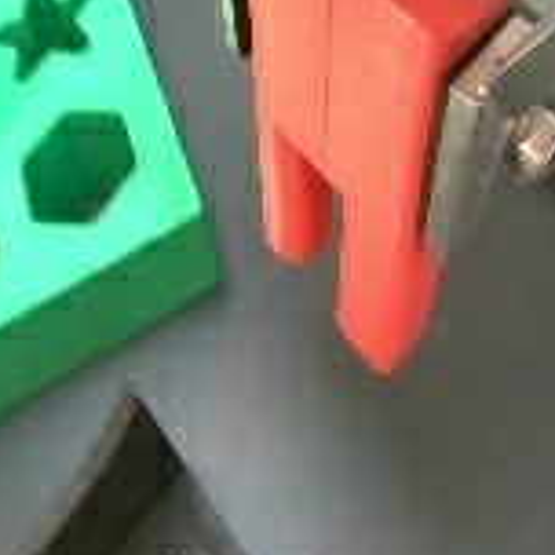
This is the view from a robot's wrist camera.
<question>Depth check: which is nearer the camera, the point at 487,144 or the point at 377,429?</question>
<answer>the point at 487,144</answer>
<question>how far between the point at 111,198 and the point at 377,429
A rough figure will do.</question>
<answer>about 0.17 meters</answer>
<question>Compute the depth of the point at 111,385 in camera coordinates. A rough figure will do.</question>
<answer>about 0.28 meters</answer>
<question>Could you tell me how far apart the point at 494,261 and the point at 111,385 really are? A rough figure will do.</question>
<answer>about 0.19 meters</answer>
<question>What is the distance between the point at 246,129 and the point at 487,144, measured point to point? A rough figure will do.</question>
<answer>about 0.23 meters</answer>
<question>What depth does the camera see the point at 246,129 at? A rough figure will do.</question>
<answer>about 0.32 meters</answer>
